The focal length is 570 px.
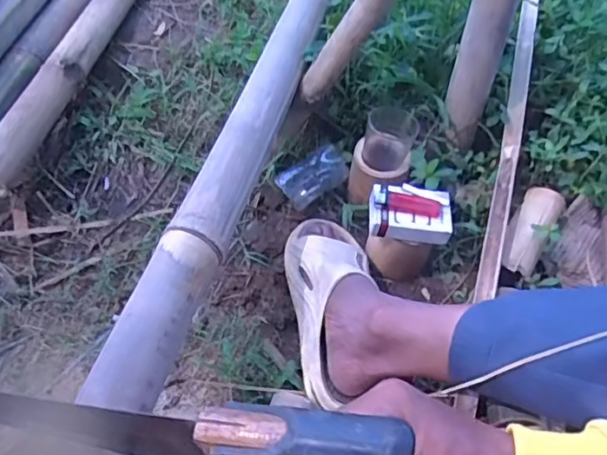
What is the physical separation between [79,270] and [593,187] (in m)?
0.687

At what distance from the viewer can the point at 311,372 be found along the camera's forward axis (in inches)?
25.48

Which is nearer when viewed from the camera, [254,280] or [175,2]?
[254,280]

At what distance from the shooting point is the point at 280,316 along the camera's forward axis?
0.728 metres

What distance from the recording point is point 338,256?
69.3 centimetres

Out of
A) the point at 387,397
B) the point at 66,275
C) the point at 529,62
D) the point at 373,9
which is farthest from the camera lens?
the point at 529,62

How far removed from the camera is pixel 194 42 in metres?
0.946

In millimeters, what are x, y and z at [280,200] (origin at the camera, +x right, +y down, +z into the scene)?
(-34, -39, 821)

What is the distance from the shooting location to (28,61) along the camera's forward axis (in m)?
0.879

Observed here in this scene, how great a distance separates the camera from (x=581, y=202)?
80.1 cm

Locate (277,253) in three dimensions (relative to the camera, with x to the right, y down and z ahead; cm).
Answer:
(-3.5, 3.6, 77.9)

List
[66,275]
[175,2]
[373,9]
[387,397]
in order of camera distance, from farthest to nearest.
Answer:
1. [175,2]
2. [66,275]
3. [373,9]
4. [387,397]

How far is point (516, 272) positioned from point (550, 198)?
134 mm

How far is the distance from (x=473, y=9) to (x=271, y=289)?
1.437 feet

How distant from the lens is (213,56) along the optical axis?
92.1 cm

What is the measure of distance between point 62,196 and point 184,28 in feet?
1.166

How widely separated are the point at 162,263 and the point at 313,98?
337 mm

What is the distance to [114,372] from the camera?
1.507 feet

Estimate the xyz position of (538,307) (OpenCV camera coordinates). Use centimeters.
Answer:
(21.9, 7.5, 52.1)

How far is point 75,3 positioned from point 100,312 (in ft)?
1.846

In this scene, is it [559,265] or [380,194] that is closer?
[380,194]

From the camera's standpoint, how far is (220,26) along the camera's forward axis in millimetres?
944
